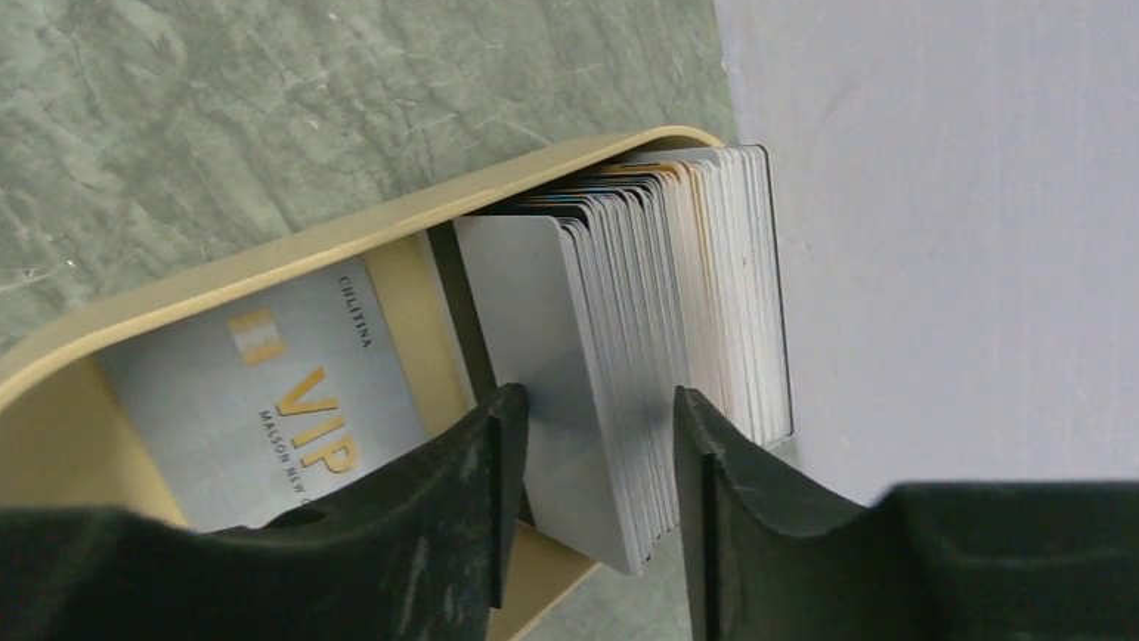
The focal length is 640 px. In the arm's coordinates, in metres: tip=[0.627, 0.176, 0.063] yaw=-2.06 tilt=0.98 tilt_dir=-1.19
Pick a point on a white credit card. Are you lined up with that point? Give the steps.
White credit card: pixel (262, 393)
Where the gripper would land if lowered straight down: (600, 400)
Error right in the image ≈ -0.059 m
Error up in the image ≈ 0.005 m
Image right, in the arm's axes = (cos(yaw), sin(yaw)) = (cos(-2.06), sin(-2.06)) = (-0.470, -0.883)
Image up, in the arm's axes = (-sin(yaw), cos(yaw)) = (0.883, -0.470)
Move = error right × image right + error up × image up = -0.059 × (-0.470, -0.883) + 0.005 × (0.883, -0.470) = (0.032, 0.050) m
Target = tip + move = (0.627, 0.176) + (0.032, 0.050) = (0.659, 0.226) m
Distance to move = √(0.032² + 0.050²) = 0.059 m
Lined up (within 0.02 m)? 0.059 ≥ 0.02, so no
